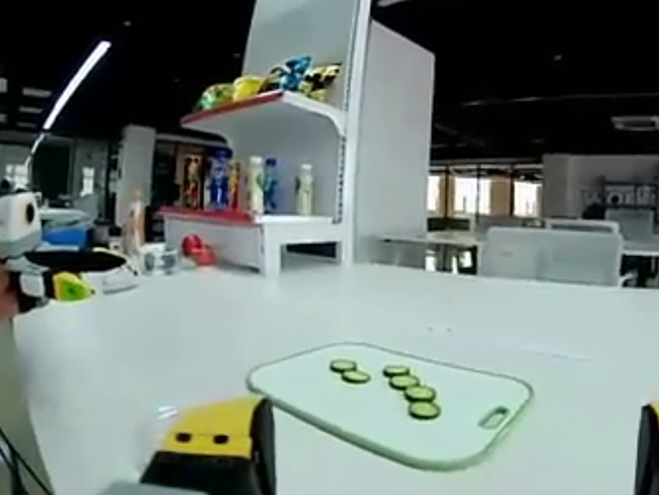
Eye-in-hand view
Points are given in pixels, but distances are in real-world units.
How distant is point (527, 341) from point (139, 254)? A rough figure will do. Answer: Approx. 1.07 metres
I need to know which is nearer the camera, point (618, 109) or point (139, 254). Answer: Point (139, 254)
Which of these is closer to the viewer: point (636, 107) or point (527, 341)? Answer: Point (527, 341)
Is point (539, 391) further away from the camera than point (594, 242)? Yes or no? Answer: No
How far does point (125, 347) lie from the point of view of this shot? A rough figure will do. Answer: Approx. 0.55 metres
